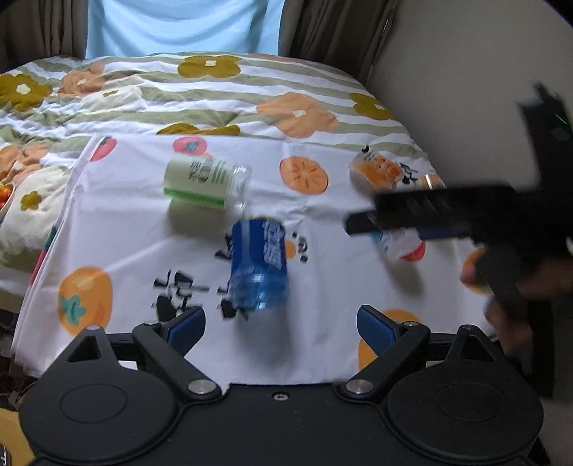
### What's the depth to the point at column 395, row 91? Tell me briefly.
Looks like 44.3 in.

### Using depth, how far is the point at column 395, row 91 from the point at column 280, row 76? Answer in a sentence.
It's about 24.5 in.

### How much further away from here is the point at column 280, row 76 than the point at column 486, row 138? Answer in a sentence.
It's 9.9 in farther away.

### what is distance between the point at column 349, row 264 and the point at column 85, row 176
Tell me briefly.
Somewhere around 16.9 in.

